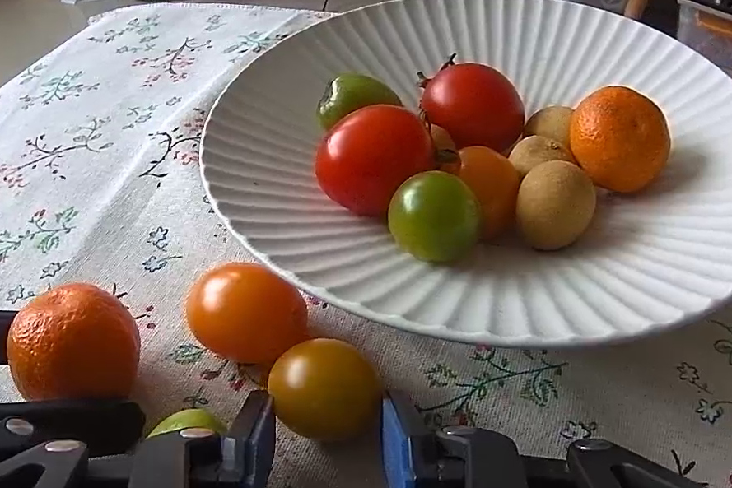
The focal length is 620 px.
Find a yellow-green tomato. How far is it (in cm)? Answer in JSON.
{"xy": [324, 388], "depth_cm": 15.8}
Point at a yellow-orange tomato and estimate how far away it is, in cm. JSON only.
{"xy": [488, 174], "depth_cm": 19.3}
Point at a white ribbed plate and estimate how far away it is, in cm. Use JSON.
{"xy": [671, 251], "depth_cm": 16.7}
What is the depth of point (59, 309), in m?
0.16
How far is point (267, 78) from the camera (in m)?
0.25
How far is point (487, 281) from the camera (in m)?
0.17
